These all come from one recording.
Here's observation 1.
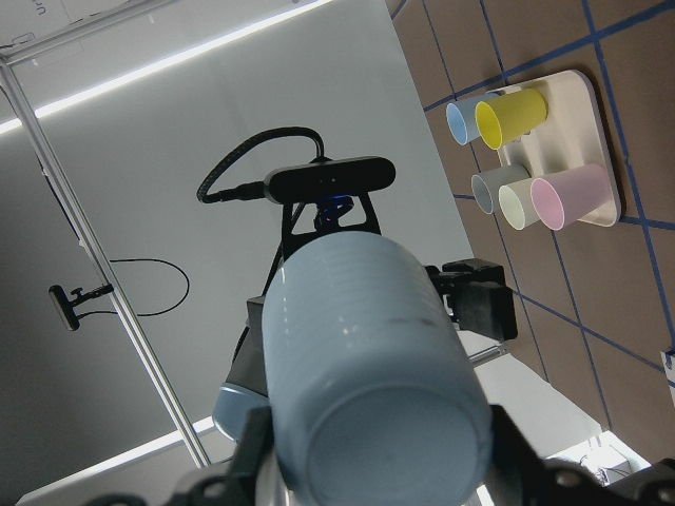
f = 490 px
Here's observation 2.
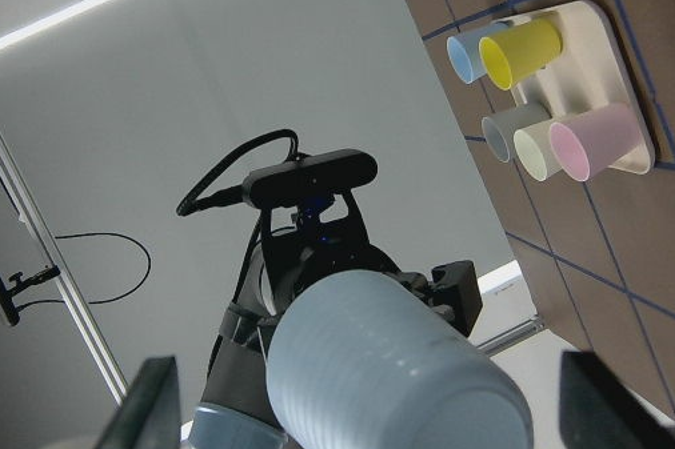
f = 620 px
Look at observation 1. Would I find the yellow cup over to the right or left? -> right
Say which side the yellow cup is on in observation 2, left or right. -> right
